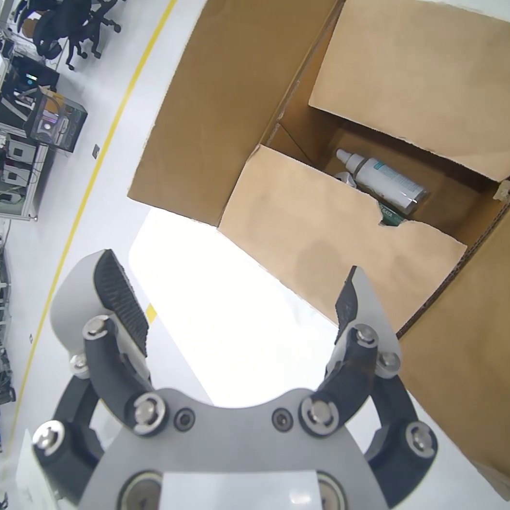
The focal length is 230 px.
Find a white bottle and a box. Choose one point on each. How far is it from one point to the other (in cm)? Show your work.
White bottle: pixel (390, 185), depth ≈ 31.2 cm
Box: pixel (237, 154), depth ≈ 28.1 cm
Difference in the image plane ≈ 21.2 cm
Depth difference = 31.2 − 28.1 = 3.1 cm
Total distance = √(difference in the image plane² + depth difference²) = √(21.2² + 3.1²) = 21.4 cm
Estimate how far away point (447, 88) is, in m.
0.198
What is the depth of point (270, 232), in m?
0.271
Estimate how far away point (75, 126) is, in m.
2.289
